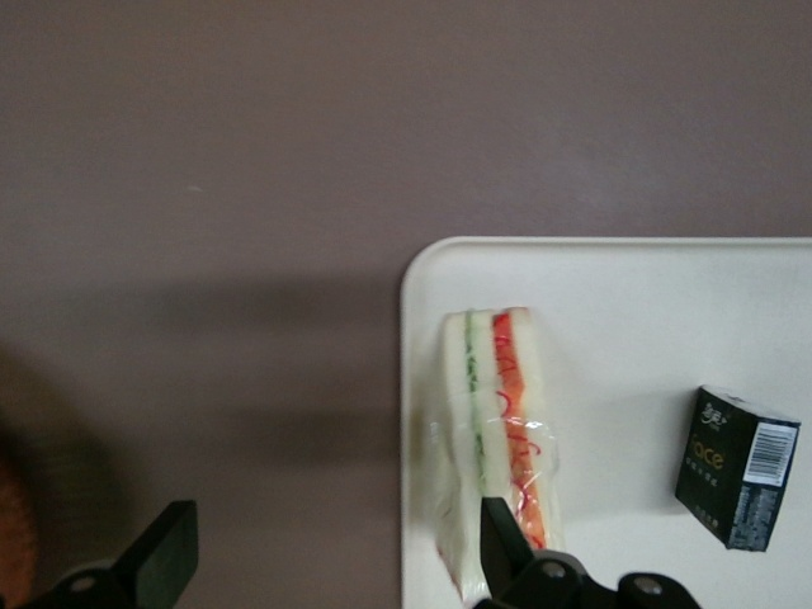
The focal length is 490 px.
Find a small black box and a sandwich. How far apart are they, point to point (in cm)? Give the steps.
Small black box: at (740, 466), depth ≈ 25.2 cm
Sandwich: at (494, 432), depth ≈ 24.9 cm
Difference in the image plane ≈ 12.9 cm
Depth difference = 25.2 − 24.9 = 0.3 cm
Distance = √(difference in the image plane² + depth difference²) = √(12.9² + 0.3²) = 12.9 cm
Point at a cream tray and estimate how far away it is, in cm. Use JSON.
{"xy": [636, 317], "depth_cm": 29.5}
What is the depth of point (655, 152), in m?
0.285
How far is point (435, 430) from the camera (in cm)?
29.6
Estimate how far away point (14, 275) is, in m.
0.301
